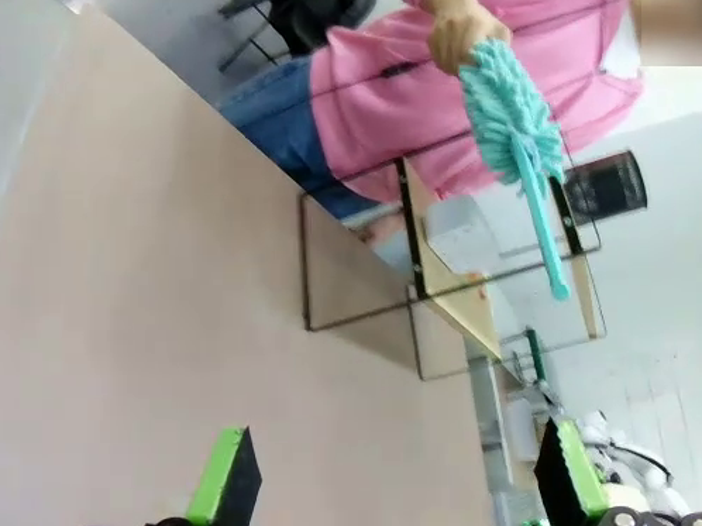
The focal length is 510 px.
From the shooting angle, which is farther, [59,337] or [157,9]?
[157,9]

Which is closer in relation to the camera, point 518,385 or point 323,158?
point 323,158

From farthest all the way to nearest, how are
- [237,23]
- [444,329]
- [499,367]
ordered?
[499,367] → [237,23] → [444,329]

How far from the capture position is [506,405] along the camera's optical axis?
2.180 metres

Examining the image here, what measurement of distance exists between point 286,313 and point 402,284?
455mm

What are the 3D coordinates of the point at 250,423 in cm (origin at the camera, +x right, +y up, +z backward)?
(-10.1, -15.7, -48.0)

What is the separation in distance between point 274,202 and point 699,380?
3643 mm

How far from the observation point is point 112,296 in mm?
378

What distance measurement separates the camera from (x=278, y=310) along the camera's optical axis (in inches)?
23.32

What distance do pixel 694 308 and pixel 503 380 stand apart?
2.100 m

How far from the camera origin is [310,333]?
646 millimetres

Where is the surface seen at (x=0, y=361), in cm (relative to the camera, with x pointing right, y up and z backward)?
(-22.7, -5.9, -27.1)

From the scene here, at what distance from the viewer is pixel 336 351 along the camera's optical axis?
0.688 metres

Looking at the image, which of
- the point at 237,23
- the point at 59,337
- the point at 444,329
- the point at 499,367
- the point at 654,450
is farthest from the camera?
the point at 654,450

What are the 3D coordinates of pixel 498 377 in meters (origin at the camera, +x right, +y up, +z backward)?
(0.659, -0.510, -2.189)

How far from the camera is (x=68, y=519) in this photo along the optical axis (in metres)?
0.272

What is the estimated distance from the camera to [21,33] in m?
1.198

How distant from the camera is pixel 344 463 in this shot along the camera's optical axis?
2.021 feet

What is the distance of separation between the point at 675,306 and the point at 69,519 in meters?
4.017

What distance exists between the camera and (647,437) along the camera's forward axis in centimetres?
308.6

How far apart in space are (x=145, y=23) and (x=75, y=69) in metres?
1.488

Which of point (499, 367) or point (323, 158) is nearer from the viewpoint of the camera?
point (323, 158)

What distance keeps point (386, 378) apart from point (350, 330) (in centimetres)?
12.5
